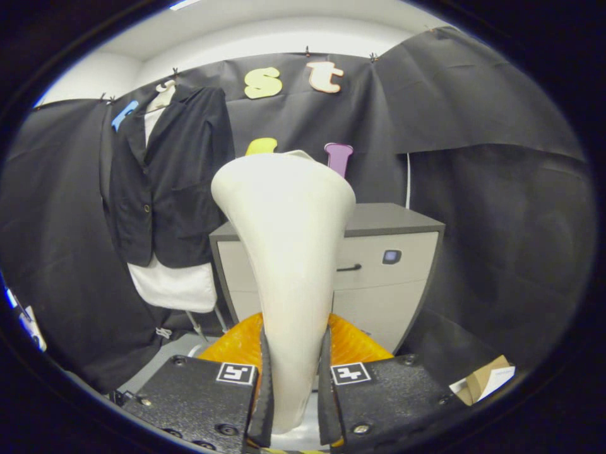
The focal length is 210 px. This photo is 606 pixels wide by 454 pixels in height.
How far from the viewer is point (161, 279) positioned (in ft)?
1.58

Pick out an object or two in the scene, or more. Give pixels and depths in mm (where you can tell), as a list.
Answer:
- cabinet [394, 252]: 424 mm
- dark jacket [173, 183]: 444 mm
- cream steamer [286, 252]
- white shirt [173, 287]: 486 mm

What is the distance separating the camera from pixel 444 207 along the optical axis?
27.45 inches

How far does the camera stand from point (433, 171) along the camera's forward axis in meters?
0.72

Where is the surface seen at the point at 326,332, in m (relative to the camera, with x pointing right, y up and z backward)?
(0.014, -0.070, -0.105)

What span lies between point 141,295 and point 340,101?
4.124 feet

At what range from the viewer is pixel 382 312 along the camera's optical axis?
0.47m

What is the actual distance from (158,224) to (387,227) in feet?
1.85

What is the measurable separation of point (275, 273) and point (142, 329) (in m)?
1.71

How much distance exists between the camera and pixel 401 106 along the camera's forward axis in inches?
28.28

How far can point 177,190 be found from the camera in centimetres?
44.6

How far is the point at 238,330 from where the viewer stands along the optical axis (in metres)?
0.10

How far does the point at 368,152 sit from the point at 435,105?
46.1 cm

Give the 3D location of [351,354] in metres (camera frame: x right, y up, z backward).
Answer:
(0.025, -0.071, -0.081)

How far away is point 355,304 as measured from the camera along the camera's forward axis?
0.46 meters

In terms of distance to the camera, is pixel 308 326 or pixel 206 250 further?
pixel 206 250

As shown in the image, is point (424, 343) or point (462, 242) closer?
point (462, 242)
